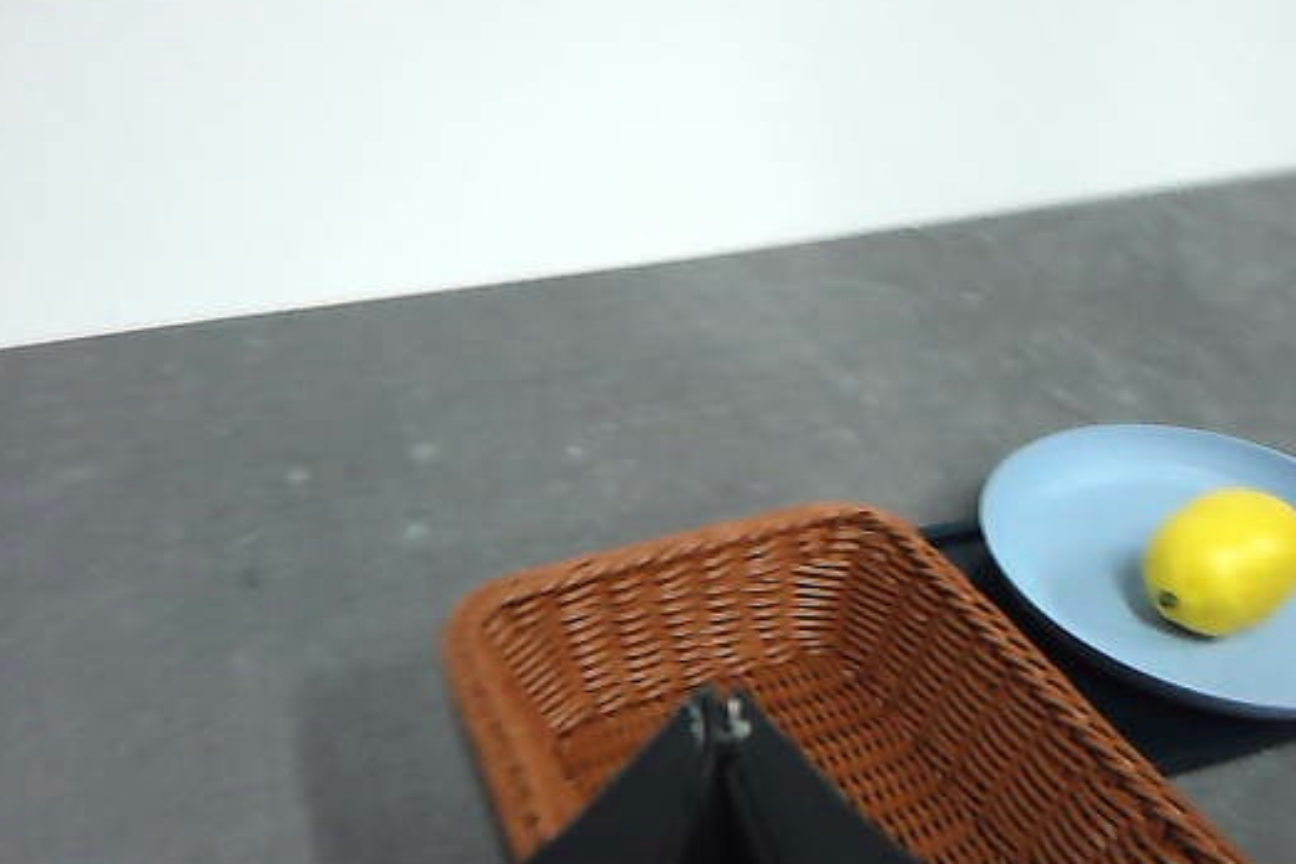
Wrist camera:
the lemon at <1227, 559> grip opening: 71 mm
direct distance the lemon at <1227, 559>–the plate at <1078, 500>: 110 mm
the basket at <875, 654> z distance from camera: 460 mm
